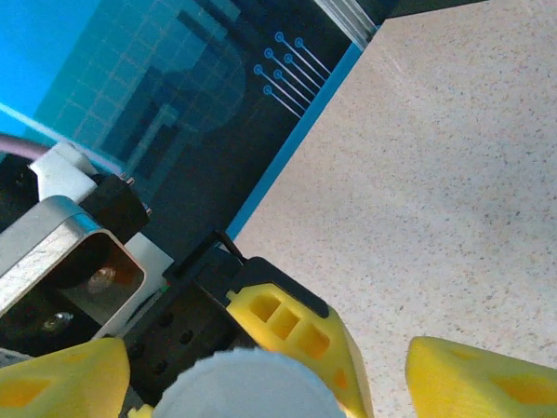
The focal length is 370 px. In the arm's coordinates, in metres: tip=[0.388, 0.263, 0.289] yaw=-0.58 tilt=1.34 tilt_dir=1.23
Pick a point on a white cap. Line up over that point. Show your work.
White cap: pixel (258, 394)
Spot straight below the gripper: (370, 398)
Gap right in the image ≈ 0.013 m (measured in the arm's xy plane; from this camera angle, the point appears left of the landing spot)
Gap up in the image ≈ -0.016 m
Image right, in the arm's axes = (cos(yaw), sin(yaw)) = (cos(-0.58), sin(-0.58)) = (0.836, -0.548)
Image up, in the arm's axes = (-sin(yaw), cos(yaw)) = (0.548, 0.836)
Move = gap right × image right + gap up × image up = 0.013 × (0.836, -0.548) + (-0.016) × (0.548, 0.836) = (0.002, -0.020) m
Target = tip + move = (0.388, 0.263) + (0.002, -0.020) = (0.390, 0.243) m
Length of the move = √(0.002² + (-0.020)²) = 0.02010 m
Lined up already (within 0.02 m)? 0.02010 ≥ 0.02, so no
